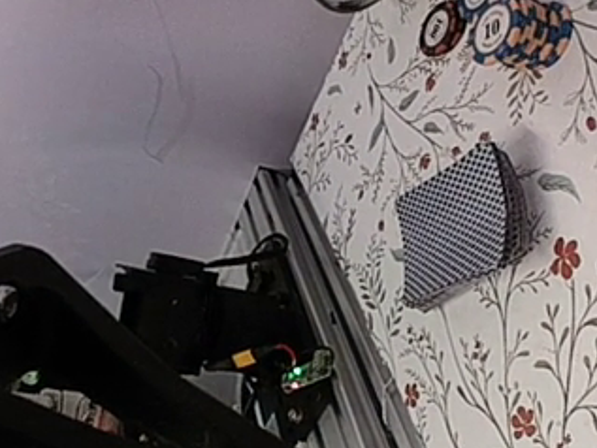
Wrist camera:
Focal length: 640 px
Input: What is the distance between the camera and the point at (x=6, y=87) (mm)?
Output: 582 millimetres
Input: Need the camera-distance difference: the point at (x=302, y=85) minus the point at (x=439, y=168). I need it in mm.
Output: 266 millimetres
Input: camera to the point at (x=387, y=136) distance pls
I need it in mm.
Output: 453 millimetres
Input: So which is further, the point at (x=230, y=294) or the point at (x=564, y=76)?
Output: the point at (x=230, y=294)
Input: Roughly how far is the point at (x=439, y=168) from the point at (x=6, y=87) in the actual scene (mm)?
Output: 432 millimetres
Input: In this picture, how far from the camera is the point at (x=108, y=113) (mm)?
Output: 623 millimetres
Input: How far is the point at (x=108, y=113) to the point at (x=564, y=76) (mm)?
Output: 457 millimetres
